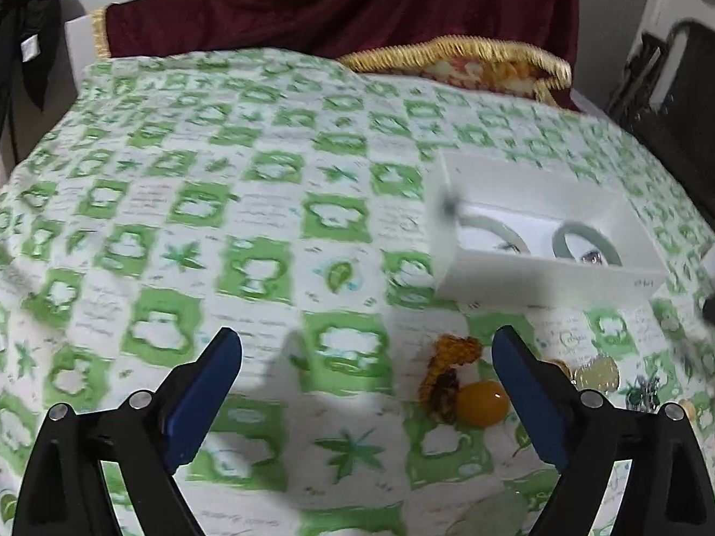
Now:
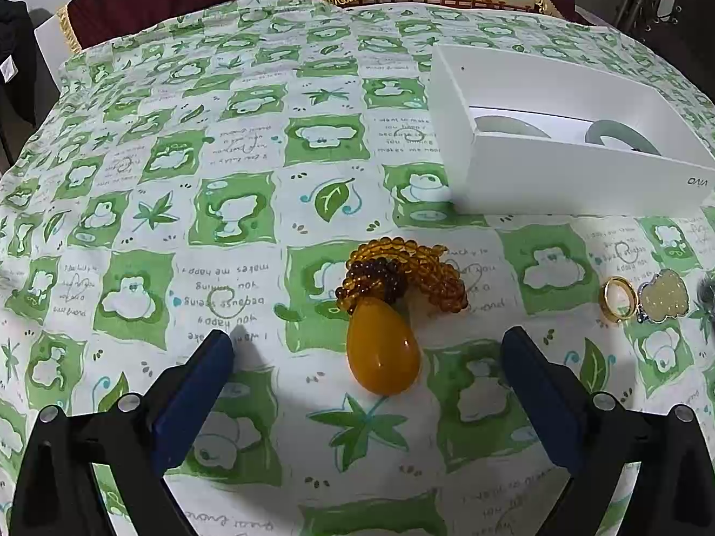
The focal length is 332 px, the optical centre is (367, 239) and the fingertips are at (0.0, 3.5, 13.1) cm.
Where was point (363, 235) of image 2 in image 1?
[362, 308]
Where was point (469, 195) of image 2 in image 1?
[447, 286]
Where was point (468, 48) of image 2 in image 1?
[465, 154]
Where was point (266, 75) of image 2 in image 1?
[286, 140]
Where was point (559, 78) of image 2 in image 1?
[538, 186]
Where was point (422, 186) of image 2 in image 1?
[411, 272]
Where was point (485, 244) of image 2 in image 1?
[454, 325]
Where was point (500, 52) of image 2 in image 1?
[491, 159]
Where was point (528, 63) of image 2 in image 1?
[514, 172]
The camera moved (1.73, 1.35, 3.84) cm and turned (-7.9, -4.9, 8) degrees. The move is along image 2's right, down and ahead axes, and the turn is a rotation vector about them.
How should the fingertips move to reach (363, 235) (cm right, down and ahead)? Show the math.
Same point in image 1: (362, 308)
Lens distortion: small
With the camera's turn undone = (362, 308) rotated by (7.9, 4.9, -8) degrees = (397, 260)
Parallax in x = 397 - 363 = 34 px
Pixels from centre = 397 - 367 = 30 px
Depth = (focal length * move right - pixels from centre * move ahead) / parallax = (332 * 1.73 - 30 * 3.84) / 34 = (574.36 - 115.2) / 34 = 459.16 / 34 = 13.5 cm
Right of the camera = (x - centre x) * depth / focal length = (363 - 367) * 13.5 / 332 = -0.2 cm
Down from the camera = (y - centre y) * depth / focal length = (235 - 239) * 13.5 / 332 = -0.2 cm
From the fingertips = (right, down, depth) - fingertips = (-0.2, -0.2, 13.5) - (0.0, 3.5, 13.1) = (-0.2, -3.7, 0.4) cm
Between the fingers? no
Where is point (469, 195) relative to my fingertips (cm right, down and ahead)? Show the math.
Same point in image 1: (447, 286)
Lens distortion: too large to triangulate
Estimated depth: about 13.8 cm
Right of the camera: about 4.4 cm
Down from the camera: about -1.9 cm
From the fingertips = (right, down, depth) - fingertips = (4.4, -1.9, 13.8) - (0.0, 3.5, 13.1) = (4.4, -5.4, 0.7) cm
Between the fingers? no
